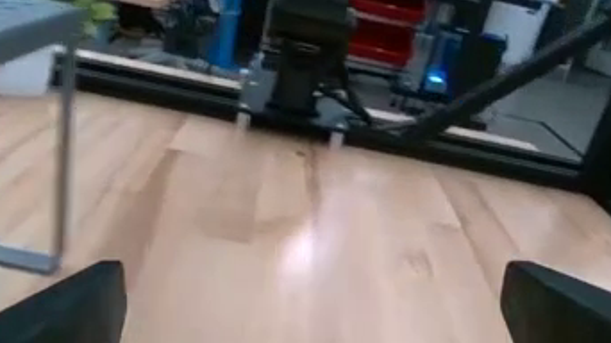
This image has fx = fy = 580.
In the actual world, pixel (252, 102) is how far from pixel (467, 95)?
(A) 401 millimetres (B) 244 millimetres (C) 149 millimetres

(B) 244 millimetres

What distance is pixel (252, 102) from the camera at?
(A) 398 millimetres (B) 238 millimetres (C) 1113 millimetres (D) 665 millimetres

(D) 665 millimetres

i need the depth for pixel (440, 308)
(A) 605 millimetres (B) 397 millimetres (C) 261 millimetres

(B) 397 millimetres

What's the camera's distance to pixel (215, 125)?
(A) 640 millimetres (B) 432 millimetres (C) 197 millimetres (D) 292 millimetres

(A) 640 millimetres

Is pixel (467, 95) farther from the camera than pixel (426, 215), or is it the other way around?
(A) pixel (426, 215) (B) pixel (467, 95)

(B) pixel (467, 95)

